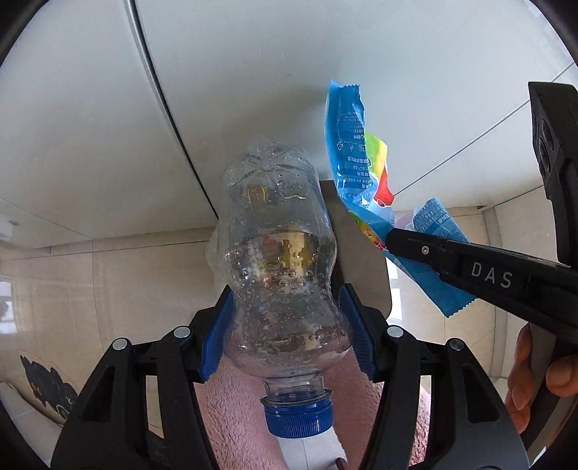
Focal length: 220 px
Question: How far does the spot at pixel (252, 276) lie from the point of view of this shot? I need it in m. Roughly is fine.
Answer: 0.09

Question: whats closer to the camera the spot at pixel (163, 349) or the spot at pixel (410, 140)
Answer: spot at pixel (163, 349)

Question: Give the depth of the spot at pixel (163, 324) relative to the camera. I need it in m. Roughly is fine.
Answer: 0.49

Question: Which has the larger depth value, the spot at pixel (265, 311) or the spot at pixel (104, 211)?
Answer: spot at pixel (104, 211)

